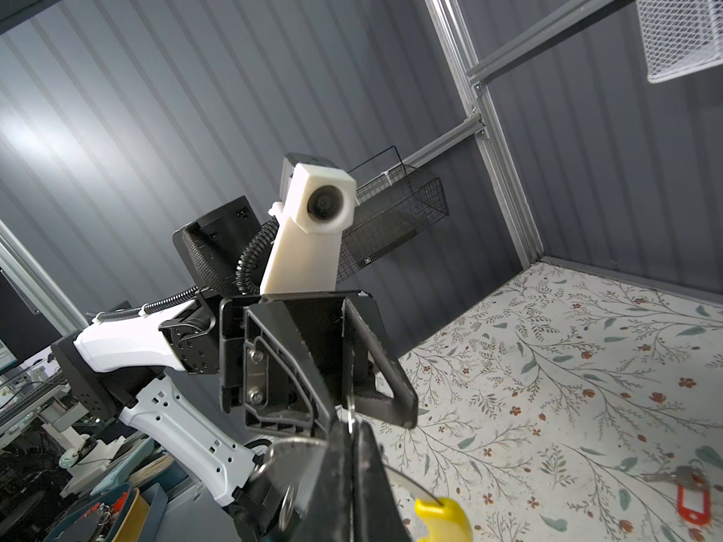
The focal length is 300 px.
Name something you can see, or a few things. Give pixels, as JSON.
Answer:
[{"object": "keyring", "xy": [694, 504]}]

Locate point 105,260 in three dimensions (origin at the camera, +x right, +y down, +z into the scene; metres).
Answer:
(-0.545, -0.021, 0.631)

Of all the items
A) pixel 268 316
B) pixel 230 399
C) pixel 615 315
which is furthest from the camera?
pixel 615 315

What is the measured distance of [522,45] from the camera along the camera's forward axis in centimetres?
55.7

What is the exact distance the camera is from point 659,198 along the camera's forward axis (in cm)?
51.5

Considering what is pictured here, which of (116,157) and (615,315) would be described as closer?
(615,315)

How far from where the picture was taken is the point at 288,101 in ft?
2.139

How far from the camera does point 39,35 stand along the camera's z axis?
53.5 cm

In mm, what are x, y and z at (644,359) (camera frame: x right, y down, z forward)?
(420, 123, 466)

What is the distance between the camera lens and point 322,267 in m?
0.205

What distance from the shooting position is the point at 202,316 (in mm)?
267

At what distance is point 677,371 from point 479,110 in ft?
1.973

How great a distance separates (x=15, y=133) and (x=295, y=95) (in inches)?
21.12

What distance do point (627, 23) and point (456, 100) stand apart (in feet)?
1.135

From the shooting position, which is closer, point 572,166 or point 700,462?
point 700,462

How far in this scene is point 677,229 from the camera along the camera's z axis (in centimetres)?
51.7

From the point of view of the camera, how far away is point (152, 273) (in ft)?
2.157

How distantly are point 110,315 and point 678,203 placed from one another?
836mm
